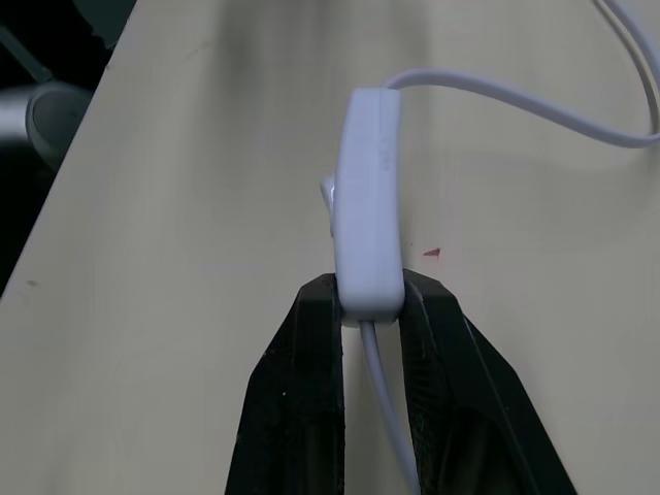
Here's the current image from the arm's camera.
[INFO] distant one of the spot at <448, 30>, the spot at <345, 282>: the spot at <448, 30>
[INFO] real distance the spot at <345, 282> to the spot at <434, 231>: 0.093 metres
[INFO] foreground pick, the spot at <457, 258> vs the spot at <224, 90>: the spot at <457, 258>
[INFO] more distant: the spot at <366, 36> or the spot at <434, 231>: the spot at <366, 36>
